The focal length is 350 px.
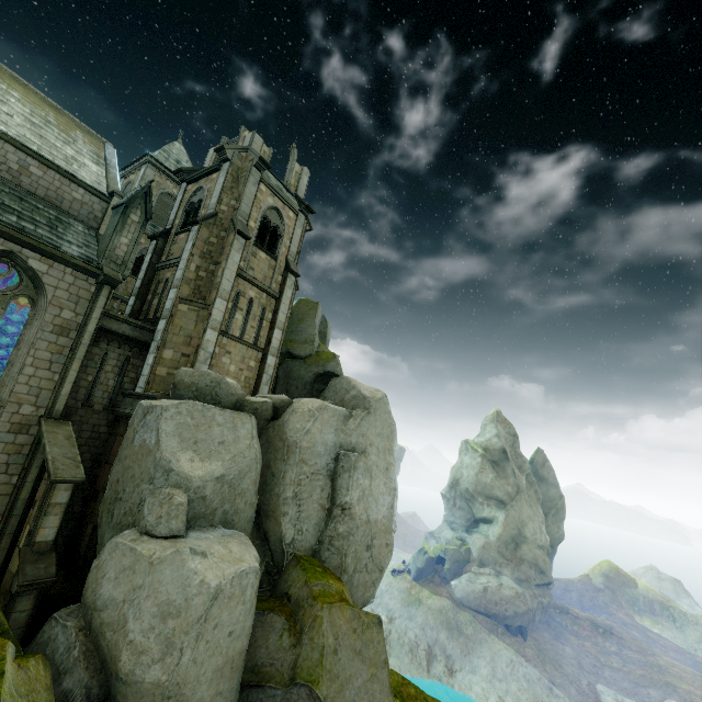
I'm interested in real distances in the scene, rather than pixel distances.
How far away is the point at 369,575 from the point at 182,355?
45.0 ft

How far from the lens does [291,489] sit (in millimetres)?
15008

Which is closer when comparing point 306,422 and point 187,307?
point 306,422

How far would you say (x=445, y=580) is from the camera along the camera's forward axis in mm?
47219

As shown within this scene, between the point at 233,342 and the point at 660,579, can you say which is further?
the point at 660,579

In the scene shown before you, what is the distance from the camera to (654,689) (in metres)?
37.7

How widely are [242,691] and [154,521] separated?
5933mm

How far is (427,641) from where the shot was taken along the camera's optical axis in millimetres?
40594

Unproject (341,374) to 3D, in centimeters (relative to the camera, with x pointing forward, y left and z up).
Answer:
(2395, 64, -161)

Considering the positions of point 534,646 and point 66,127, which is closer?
point 66,127

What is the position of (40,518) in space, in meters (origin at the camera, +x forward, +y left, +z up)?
(11.16, 9.89, -5.32)

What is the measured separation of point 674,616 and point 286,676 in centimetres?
7660

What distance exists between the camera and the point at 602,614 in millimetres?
55312

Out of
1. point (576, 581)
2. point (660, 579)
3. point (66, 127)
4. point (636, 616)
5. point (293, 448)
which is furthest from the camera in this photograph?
point (660, 579)

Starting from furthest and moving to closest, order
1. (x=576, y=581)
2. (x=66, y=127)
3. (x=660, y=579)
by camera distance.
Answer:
1. (x=660, y=579)
2. (x=576, y=581)
3. (x=66, y=127)

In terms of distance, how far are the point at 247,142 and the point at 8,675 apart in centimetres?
2377

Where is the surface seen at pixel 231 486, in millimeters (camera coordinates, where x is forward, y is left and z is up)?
(13133, 4453, -5068)

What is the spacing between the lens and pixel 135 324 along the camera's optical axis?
16609 mm

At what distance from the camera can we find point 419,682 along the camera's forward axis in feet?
121

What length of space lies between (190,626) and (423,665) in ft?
138

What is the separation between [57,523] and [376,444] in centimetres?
1337

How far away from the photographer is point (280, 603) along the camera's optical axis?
1288 centimetres

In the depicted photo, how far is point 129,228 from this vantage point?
16.2 metres
